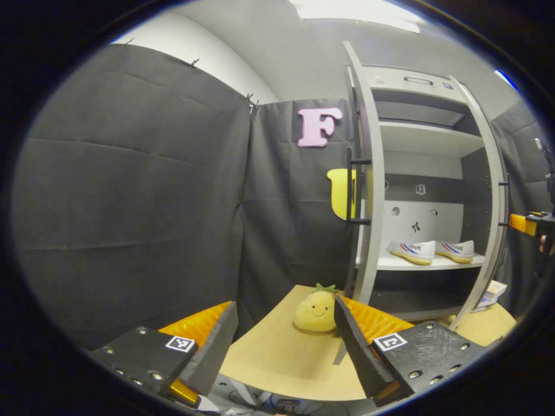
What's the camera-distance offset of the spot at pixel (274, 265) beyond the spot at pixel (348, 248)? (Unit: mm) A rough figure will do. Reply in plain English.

That's about 171 millimeters.

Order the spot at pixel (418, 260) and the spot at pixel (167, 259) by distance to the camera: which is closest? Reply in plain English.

That's the spot at pixel (418, 260).

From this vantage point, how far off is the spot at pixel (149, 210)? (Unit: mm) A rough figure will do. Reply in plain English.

It's roughly 643 millimeters from the lens.

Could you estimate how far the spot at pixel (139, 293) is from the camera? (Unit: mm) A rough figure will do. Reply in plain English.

About 549 millimeters.

